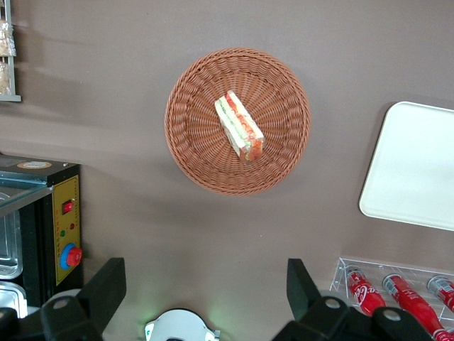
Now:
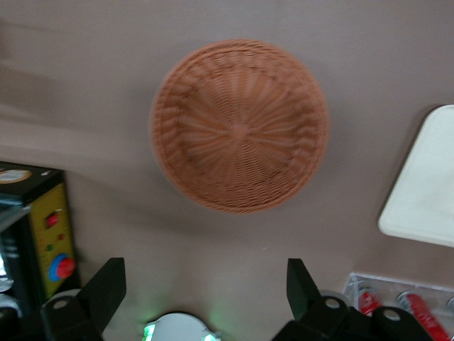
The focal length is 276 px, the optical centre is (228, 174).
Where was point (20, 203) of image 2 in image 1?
[45, 183]
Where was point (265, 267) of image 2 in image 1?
[262, 255]
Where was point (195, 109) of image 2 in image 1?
[200, 106]
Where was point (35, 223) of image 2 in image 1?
[54, 205]
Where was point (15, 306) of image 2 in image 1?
[23, 294]
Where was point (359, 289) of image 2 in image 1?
[348, 272]
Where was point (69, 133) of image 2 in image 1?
[88, 130]
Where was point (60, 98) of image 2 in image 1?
[84, 99]
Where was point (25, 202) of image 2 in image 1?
[49, 183]
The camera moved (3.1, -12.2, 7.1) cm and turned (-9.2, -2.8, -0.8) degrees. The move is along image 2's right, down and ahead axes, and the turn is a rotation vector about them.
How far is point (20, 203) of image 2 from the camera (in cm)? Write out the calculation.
Same point in image 1: (45, 183)
Lens distortion: small
With the camera's turn undone = (45, 183) rotated by (9.2, 2.8, 0.8) degrees = (63, 136)
Disparity in y = 136 - 203 = -67 px
Pixels from centre = 136 - 174 = -38 px
Depth = (focal length * move down - pixels from centre * move ahead) / disparity = (276 * (-12.2) - (-38) * 7.1) / (-67) = (-3367.2 - (-269.8)) / (-67) = -3097.4 / (-67) = 46.2 cm
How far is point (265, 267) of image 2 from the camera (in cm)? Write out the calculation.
Same point in image 1: (262, 255)
Lens distortion: small
With the camera's turn undone = (262, 255) rotated by (9.2, 2.8, 0.8) degrees = (274, 210)
Disparity in y = 210 - 267 = -57 px
Pixels from centre = 210 - 174 = 36 px
Depth = (focal length * move down - pixels from centre * move ahead) / disparity = (276 * (-12.2) - 36 * 7.1) / (-57) = (-3367.2 - 255.6) / (-57) = -3622.8 / (-57) = 63.6 cm
